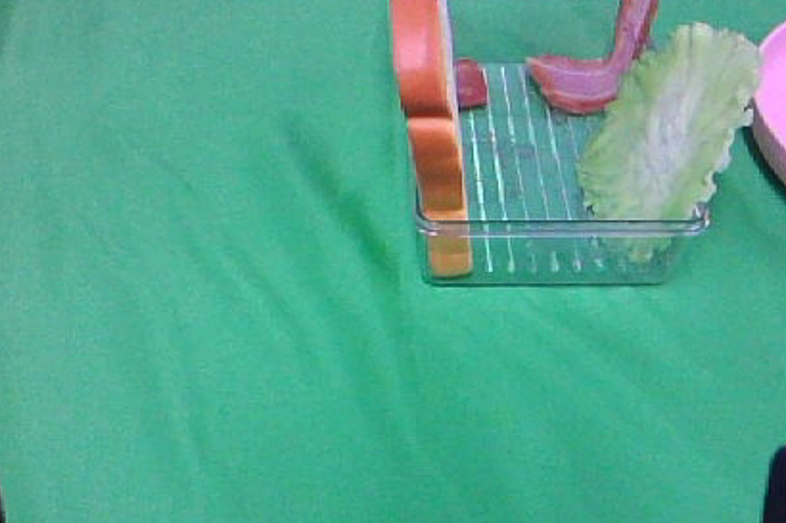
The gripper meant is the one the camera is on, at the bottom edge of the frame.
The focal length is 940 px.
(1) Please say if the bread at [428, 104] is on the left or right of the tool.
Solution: right
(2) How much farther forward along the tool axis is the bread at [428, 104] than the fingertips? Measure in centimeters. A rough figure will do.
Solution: 27 cm
